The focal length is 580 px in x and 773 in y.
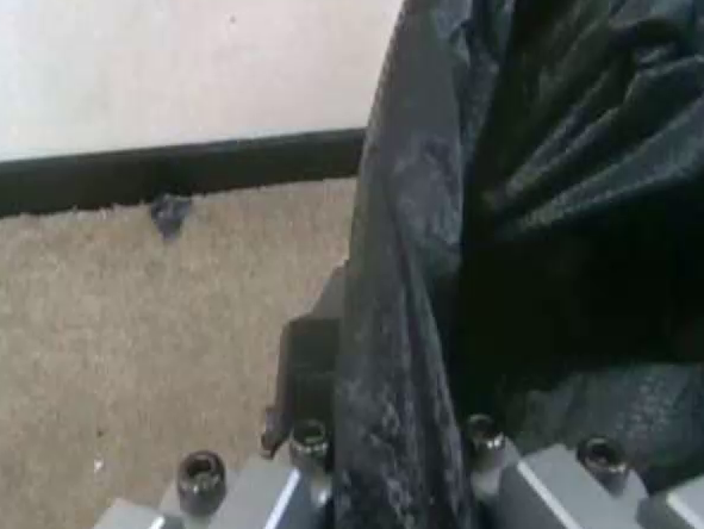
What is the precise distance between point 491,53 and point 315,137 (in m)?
0.55

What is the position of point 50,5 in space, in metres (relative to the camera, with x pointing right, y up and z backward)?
(-0.255, 0.164, -0.472)

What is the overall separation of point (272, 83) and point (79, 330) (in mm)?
268

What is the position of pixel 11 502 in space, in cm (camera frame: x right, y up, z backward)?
(-28.0, -14.7, -46.1)

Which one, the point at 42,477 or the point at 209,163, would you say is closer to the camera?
the point at 42,477

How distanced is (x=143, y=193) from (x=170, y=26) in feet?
0.53

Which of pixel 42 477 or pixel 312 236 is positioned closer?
pixel 42 477

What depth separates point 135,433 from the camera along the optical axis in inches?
20.18

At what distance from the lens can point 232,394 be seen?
0.55m

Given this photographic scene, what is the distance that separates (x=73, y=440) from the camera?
497mm

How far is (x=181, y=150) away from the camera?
2.023ft

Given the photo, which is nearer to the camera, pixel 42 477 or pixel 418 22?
pixel 418 22

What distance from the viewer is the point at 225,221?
64.7 cm

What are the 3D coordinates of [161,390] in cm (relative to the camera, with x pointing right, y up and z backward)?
(-18.0, -8.9, -53.9)

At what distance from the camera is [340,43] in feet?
1.99

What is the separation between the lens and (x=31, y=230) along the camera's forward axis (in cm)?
58.3

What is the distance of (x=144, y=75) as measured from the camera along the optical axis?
547 millimetres

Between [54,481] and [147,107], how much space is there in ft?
0.91

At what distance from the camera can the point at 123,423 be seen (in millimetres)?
515

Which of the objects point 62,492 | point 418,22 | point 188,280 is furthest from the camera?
point 188,280

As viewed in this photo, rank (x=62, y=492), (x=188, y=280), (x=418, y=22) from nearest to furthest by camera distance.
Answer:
1. (x=418, y=22)
2. (x=62, y=492)
3. (x=188, y=280)

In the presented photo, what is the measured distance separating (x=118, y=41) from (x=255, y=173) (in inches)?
7.81

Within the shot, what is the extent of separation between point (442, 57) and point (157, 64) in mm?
483
